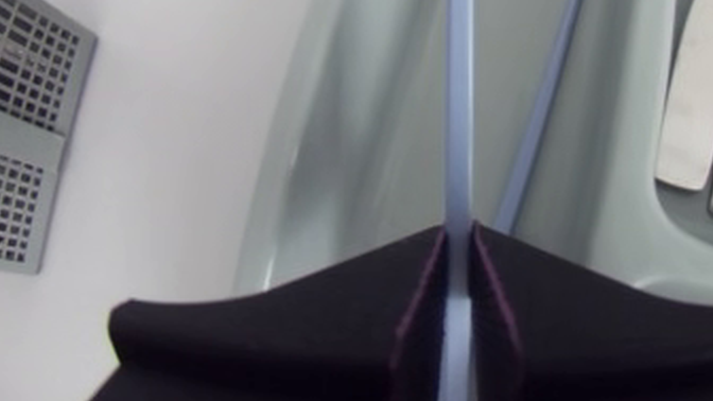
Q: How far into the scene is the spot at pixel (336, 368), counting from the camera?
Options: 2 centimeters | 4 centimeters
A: 4 centimeters
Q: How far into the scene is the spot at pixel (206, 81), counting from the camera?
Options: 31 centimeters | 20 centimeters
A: 20 centimeters
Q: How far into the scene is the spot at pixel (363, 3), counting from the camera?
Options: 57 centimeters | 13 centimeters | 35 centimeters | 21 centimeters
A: 13 centimeters
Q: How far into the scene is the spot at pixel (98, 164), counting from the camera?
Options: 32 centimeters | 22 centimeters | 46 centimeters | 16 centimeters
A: 22 centimeters
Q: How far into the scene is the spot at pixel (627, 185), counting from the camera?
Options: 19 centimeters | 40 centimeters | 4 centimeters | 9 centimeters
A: 9 centimeters
